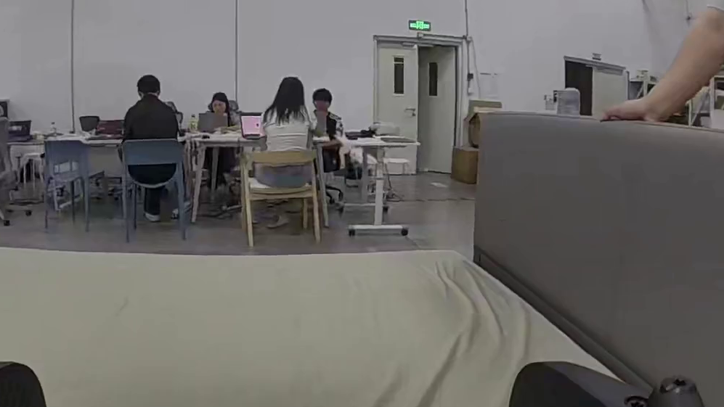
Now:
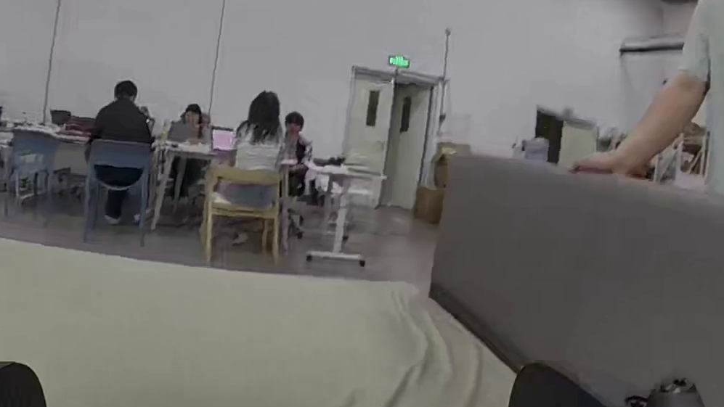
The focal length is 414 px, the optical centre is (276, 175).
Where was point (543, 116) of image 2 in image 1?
[571, 64]
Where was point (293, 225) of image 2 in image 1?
[333, 201]
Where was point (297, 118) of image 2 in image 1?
[324, 95]
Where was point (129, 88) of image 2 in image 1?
[151, 82]
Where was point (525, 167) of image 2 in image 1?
[557, 121]
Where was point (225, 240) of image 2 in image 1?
[266, 224]
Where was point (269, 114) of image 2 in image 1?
[294, 97]
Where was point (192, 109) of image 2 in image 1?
[218, 98]
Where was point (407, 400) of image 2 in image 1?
[455, 373]
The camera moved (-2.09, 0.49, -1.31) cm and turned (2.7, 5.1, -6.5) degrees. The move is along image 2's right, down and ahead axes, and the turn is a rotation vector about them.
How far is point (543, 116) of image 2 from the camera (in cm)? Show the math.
In image 1: (571, 64)
Lens distortion: too large to triangulate
Depth ≈ 683.3 cm
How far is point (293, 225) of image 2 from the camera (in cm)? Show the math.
In image 1: (333, 201)
Lens distortion: small
Without the rotation = (333, 201) rotated by (-2.7, -5.1, 6.5) degrees = (292, 225)
Parallax in x = 292 − 293 = -1 px, too small to triangulate
Depth ≈ 447.1 cm
